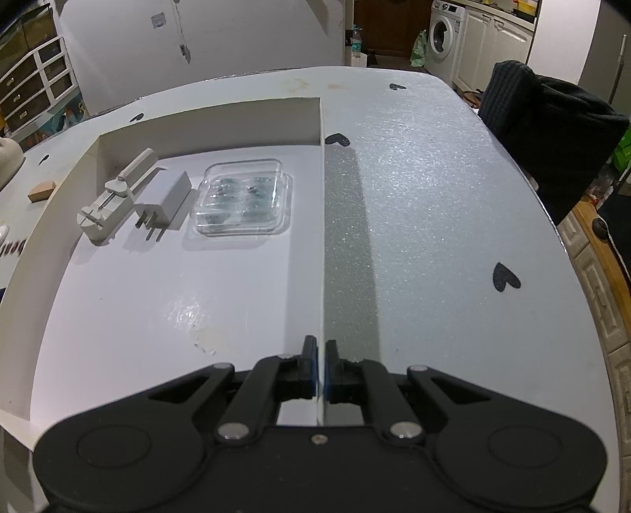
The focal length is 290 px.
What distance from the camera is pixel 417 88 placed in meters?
0.37

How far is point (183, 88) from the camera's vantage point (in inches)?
15.95

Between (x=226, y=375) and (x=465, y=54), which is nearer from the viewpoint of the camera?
(x=226, y=375)

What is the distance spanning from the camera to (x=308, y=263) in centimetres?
20.2

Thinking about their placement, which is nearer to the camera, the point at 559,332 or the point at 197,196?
the point at 559,332

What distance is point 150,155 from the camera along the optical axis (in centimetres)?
24.9

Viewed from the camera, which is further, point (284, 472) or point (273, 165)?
point (273, 165)

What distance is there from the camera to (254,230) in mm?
217

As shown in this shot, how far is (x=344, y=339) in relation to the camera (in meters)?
0.17

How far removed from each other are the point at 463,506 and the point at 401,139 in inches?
12.59

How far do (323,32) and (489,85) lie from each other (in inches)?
30.71

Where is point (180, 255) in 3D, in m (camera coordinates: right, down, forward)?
(-0.109, -0.014, 0.207)

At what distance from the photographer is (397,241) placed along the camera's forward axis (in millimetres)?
213

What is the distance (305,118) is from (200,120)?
0.360 ft

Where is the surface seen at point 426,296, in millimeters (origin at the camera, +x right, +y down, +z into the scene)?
(69, 15, 188)

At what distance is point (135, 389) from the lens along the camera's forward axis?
15.2 cm

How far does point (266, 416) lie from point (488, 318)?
0.562 feet
